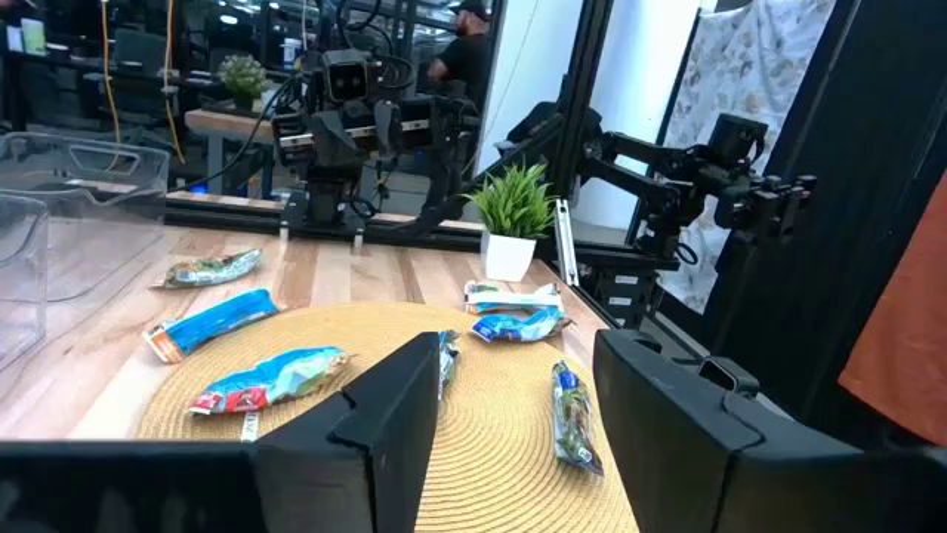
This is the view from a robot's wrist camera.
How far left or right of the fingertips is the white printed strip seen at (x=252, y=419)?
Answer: 0.169 metres to the left, roughly.
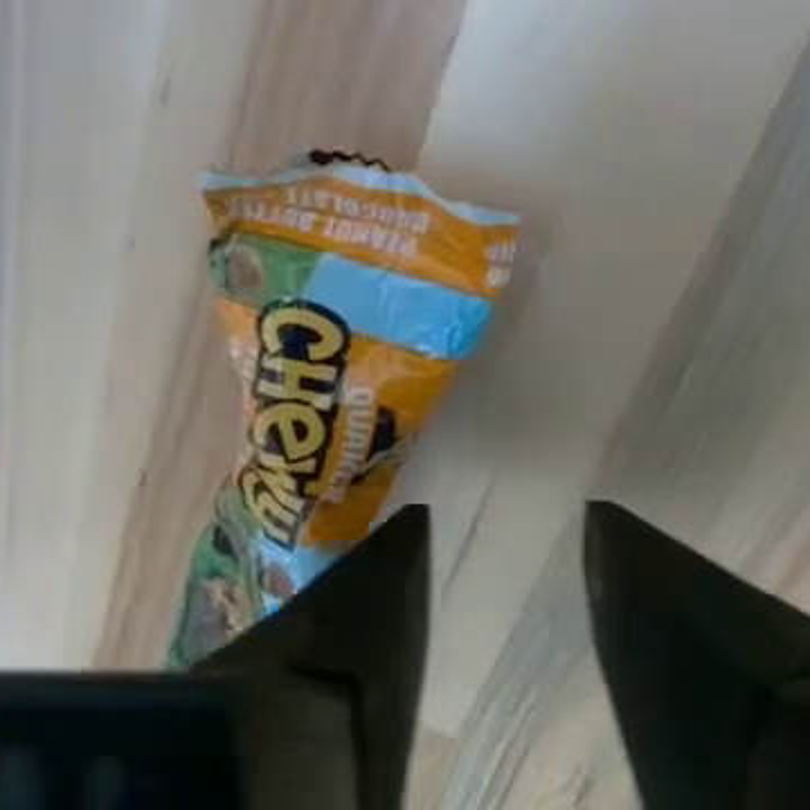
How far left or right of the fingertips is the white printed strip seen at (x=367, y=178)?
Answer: 0.019 metres to the left, roughly.
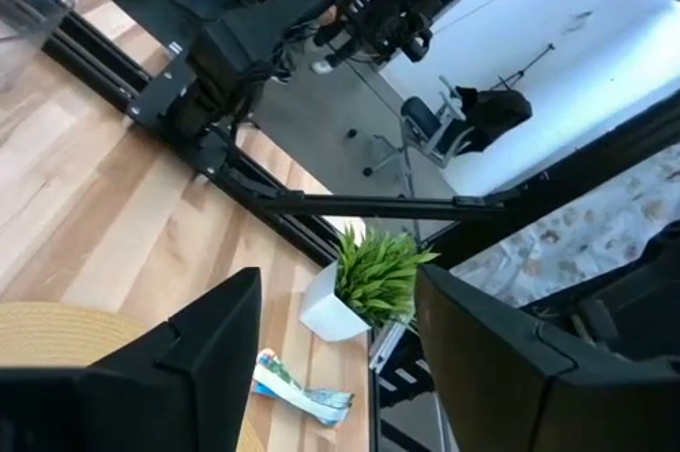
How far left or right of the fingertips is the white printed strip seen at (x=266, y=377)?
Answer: 0.045 metres to the left, roughly.
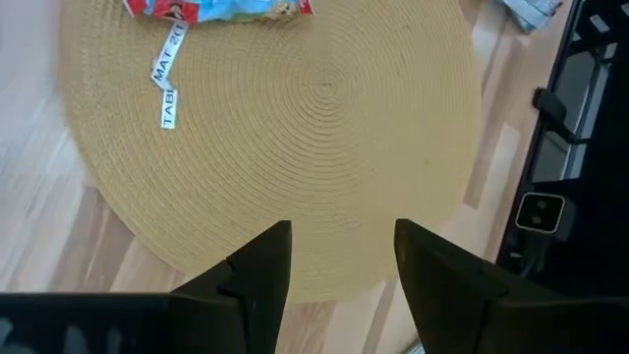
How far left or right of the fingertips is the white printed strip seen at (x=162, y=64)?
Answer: 0.120 metres to the left, roughly.
